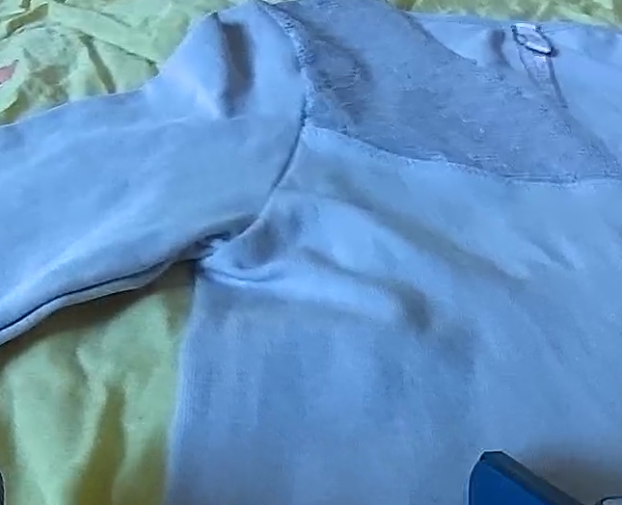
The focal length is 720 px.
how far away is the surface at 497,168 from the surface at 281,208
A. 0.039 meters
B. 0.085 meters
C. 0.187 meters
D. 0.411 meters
B. 0.085 meters
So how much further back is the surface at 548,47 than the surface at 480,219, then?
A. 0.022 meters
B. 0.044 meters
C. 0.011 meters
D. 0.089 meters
D. 0.089 meters
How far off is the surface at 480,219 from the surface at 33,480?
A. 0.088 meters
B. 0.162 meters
B. 0.162 meters
